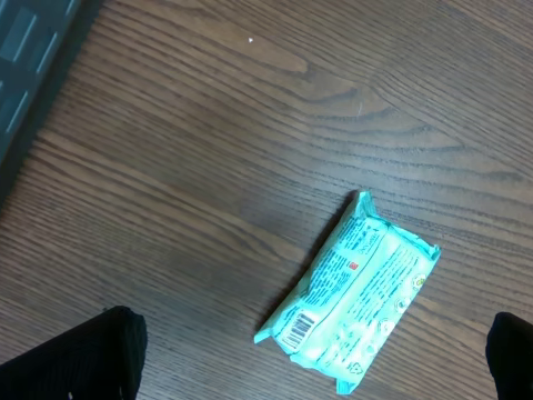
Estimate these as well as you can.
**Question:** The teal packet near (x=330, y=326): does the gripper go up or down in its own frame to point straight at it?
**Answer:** Move down.

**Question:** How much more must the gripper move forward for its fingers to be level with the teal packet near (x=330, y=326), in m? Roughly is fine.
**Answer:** The teal packet near (x=330, y=326): 0.11 m.

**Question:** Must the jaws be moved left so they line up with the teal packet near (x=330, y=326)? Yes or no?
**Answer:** No.

